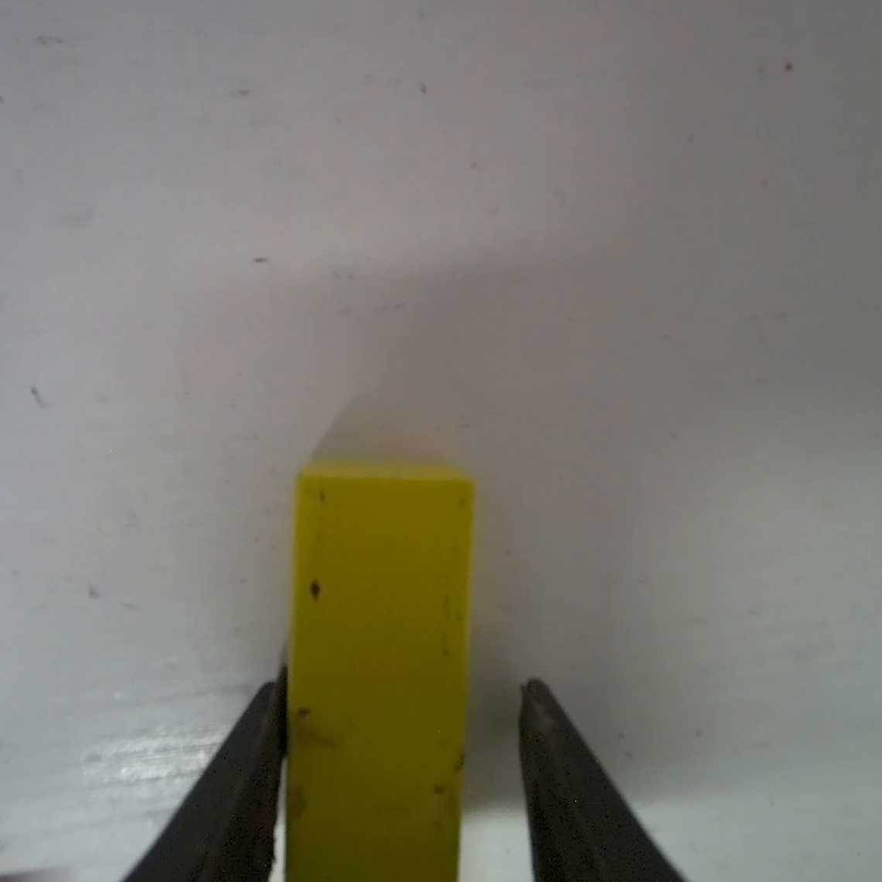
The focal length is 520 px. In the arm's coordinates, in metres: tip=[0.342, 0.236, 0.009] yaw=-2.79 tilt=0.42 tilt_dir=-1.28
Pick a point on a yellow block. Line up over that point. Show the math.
Yellow block: at (378, 651)
Where the gripper would land: (395, 711)
Offset right in the image ≈ -0.004 m
Offset up in the image ≈ 0.022 m
Image right, in the arm's axes = (cos(yaw), sin(yaw)) = (cos(-2.79), sin(-2.79)) = (-0.939, -0.344)
Image up, in the arm's axes = (-sin(yaw), cos(yaw)) = (0.344, -0.939)
Move = offset right × image right + offset up × image up = -0.004 × (-0.939, -0.344) + 0.022 × (0.344, -0.939) = (0.011, -0.019) m
Target = tip + move = (0.342, 0.236) + (0.011, -0.019) = (0.353, 0.217) m
Length of the move = √(0.011² + (-0.019)²) = 0.022 m
Lined up to begin with (within 0.02 m)? 0.022 ≥ 0.02, so no
